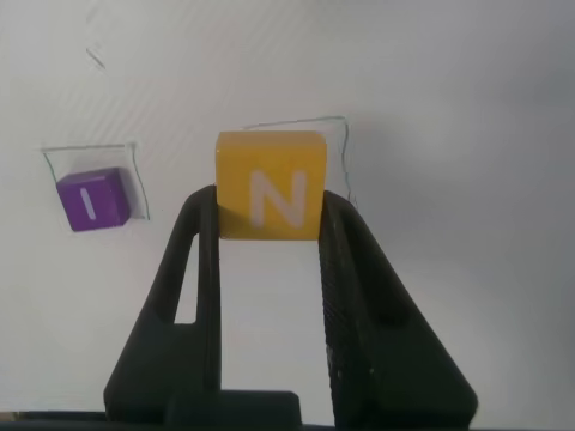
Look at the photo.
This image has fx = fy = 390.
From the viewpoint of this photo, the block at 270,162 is 10.9 centimeters away.
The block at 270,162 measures 3.1 centimeters across.
